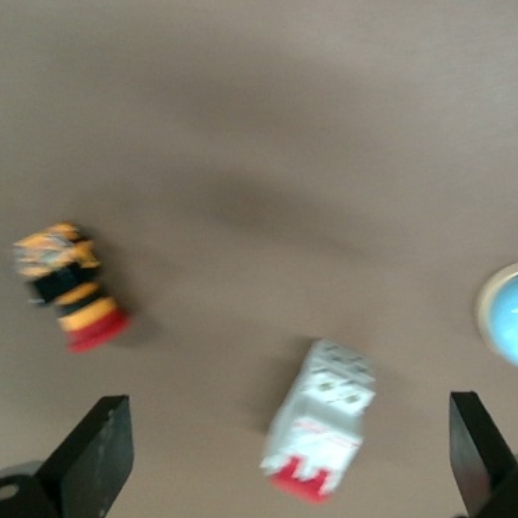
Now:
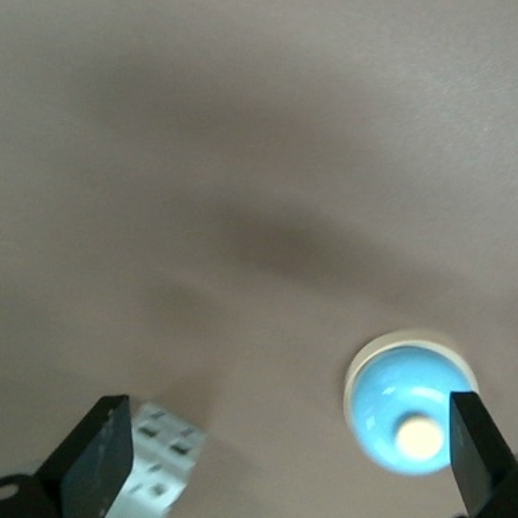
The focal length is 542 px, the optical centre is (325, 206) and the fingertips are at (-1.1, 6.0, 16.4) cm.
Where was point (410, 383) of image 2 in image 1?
out of view
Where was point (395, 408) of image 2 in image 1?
out of view
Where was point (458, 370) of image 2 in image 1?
out of view
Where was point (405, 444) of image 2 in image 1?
out of view
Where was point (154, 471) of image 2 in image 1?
[348, 384]
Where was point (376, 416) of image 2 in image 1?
[512, 328]
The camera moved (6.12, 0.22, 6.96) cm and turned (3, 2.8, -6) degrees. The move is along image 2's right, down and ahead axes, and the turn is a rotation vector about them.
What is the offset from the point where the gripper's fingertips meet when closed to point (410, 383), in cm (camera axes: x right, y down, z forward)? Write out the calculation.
Match in image 1: out of view, so can't triangulate
Depth by eye ≈ 23.6 cm
Right of the camera = (x - centre x) × depth / focal length = (410 - 325) × 23.6 / 542 = 3.7 cm
Down from the camera = (y - centre y) × depth / focal length = (383 - 206) × 23.6 / 542 = 7.7 cm
From the fingertips = (right, down, depth) - fingertips = (3.7, 7.7, 23.6) - (-1.1, 6.0, 16.4) = (4.8, 1.7, 7.2) cm
Would the fingertips close on that exact spot? no
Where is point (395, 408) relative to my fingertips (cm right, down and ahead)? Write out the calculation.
Match in image 1: out of view, so can't triangulate
Depth by eye ≈ 23.5 cm
Right of the camera = (x - centre x) × depth / focal length = (395 - 325) × 23.5 / 542 = 3.0 cm
Down from the camera = (y - centre y) × depth / focal length = (408 - 206) × 23.5 / 542 = 8.8 cm
From the fingertips = (right, down, depth) - fingertips = (3.0, 8.8, 23.5) - (-1.1, 6.0, 16.4) = (4.1, 2.8, 7.1) cm
Would the fingertips close on that exact spot? no
